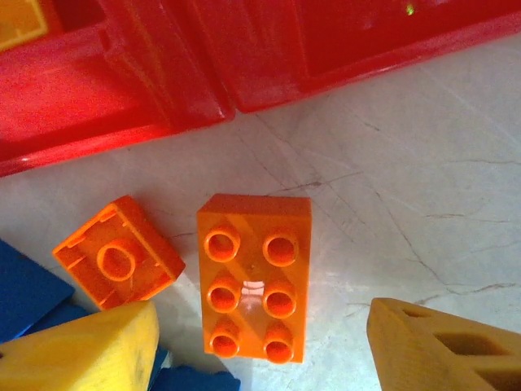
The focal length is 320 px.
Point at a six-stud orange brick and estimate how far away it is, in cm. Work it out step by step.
Pixel: (254, 278)
Edges: (248, 358), (255, 195)
Size in pixels = √((255 - 248)² + (358 - 195)²) = 163 px
Actual size ≈ 5.0 cm
Depth = focal length × actual size / size in pixels = 320 × 5.0 / 163 = 9.8 cm
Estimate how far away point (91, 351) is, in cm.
6.3
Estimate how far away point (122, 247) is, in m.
0.102
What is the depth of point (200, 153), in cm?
10.4
